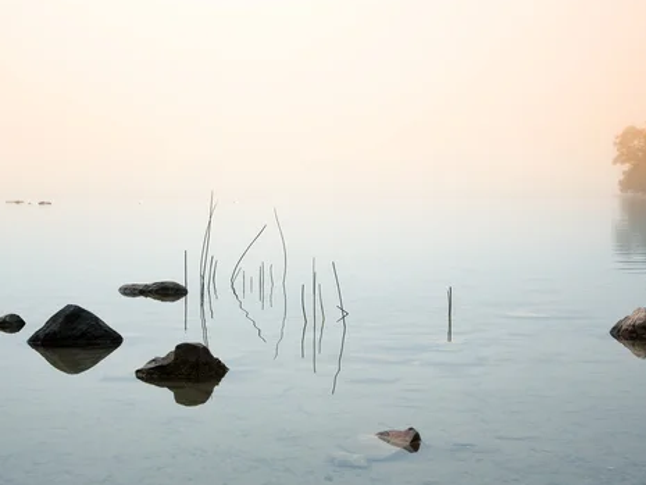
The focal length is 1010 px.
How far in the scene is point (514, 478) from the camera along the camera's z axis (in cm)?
1010

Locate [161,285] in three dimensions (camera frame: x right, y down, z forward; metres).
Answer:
(-4.25, 1.14, 26.49)

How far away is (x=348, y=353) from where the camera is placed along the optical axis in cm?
1775

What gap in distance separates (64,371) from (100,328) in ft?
8.36

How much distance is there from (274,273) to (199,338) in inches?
613

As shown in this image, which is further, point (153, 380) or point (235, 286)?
point (235, 286)

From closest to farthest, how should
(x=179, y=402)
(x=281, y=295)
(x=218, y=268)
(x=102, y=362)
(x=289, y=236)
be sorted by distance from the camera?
(x=179, y=402), (x=102, y=362), (x=281, y=295), (x=218, y=268), (x=289, y=236)

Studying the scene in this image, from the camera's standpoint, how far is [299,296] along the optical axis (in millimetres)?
27469

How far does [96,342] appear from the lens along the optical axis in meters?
18.3

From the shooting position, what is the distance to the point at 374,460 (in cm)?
1063

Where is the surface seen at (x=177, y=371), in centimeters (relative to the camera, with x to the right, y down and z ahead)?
(-218, 193, 1498)

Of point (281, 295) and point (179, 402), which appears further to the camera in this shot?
point (281, 295)

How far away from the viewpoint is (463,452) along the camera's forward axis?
36.4 ft

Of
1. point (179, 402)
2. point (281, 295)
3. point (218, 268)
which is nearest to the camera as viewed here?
point (179, 402)

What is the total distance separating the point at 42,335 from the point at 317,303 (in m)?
8.53

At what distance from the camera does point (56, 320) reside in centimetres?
1849

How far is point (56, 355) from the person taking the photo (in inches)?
686

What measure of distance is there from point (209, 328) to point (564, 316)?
8.14 meters

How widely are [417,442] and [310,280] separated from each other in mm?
20990

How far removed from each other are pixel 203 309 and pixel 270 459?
42.4 feet

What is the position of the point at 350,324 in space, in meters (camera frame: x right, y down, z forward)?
(0.59, 1.75, 21.55)

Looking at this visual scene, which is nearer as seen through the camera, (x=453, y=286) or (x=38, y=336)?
(x=38, y=336)

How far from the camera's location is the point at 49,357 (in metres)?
17.2
